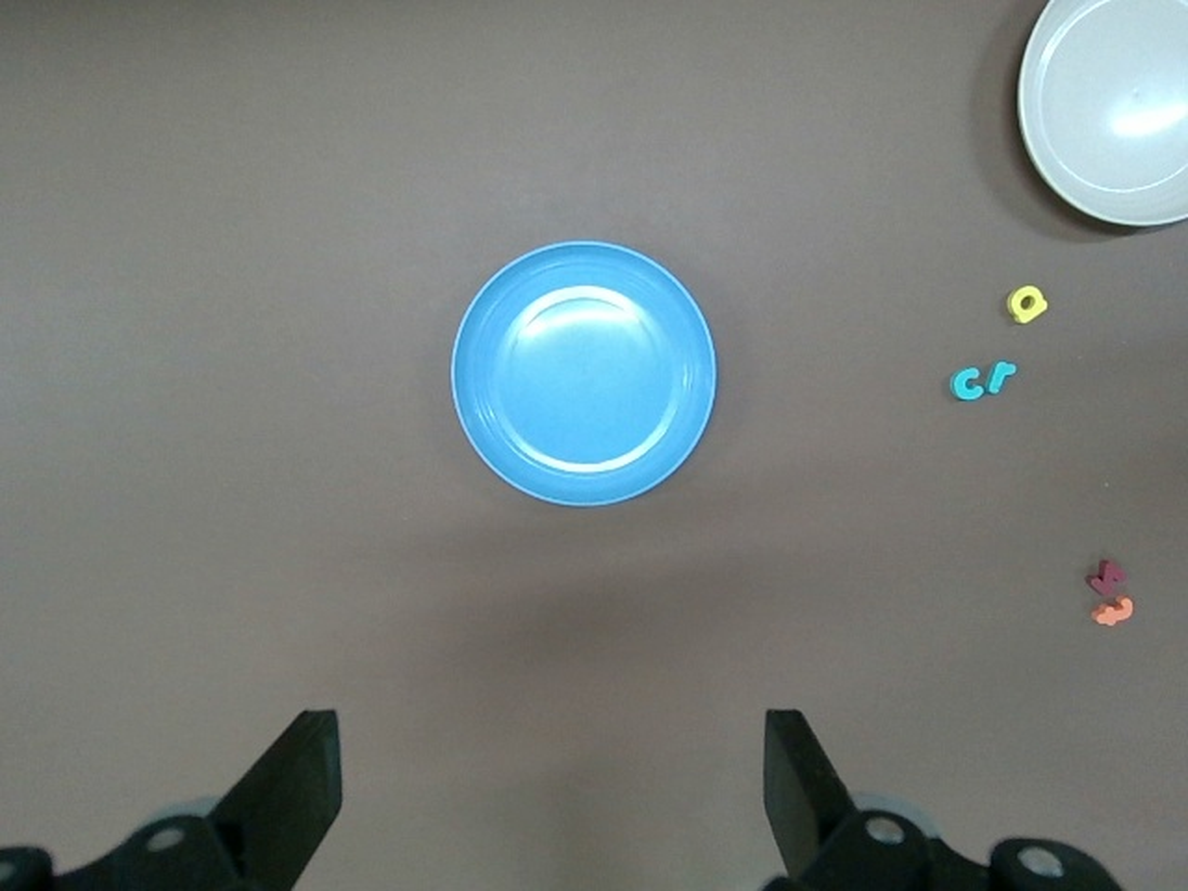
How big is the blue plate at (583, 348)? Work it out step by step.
Real size ≈ 19.8 cm
Edges: (584, 242), (584, 505)
Apparent size = 505 − 242 = 263 px
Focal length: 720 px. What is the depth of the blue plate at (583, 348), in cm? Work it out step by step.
Distance from the camera = focal length × real size ÷ apparent size = 720 × 19.8 ÷ 263 = 54.2 cm
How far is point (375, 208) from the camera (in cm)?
54.2
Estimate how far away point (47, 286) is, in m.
0.549
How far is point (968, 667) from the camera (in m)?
0.599
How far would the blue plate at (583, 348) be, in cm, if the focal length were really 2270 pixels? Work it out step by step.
Distance from the camera = focal length × real size ÷ apparent size = 2270 × 19.8 ÷ 263 = 170.9 cm
